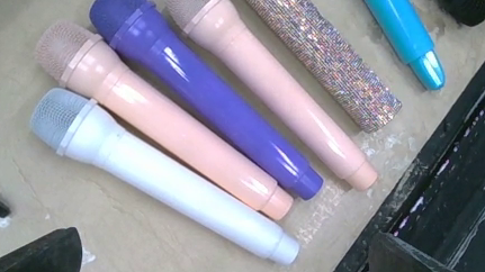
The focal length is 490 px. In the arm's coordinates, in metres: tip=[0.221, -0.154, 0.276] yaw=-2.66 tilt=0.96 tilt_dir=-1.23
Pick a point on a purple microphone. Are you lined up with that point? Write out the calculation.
Purple microphone: pixel (127, 19)
Spot straight below the gripper: (175, 220)
Offset right in the picture ≈ -0.042 m
Offset up in the picture ≈ 0.151 m
Picture right, in the arm's axes = (cos(yaw), sin(yaw)) = (cos(-2.66), sin(-2.66)) = (-0.886, -0.463)
Picture up, in the arm's axes = (-sin(yaw), cos(yaw)) = (0.463, -0.886)
Move = offset right × picture right + offset up × picture up = -0.042 × (-0.886, -0.463) + 0.151 × (0.463, -0.886) = (0.107, -0.114) m
Goal = tip + move = (0.221, -0.154) + (0.107, -0.114) = (0.328, -0.268) m
Length of the move = √(0.107² + (-0.114)²) = 0.156 m
Lined up (within 0.02 m)? 0.156 ≥ 0.02, so no
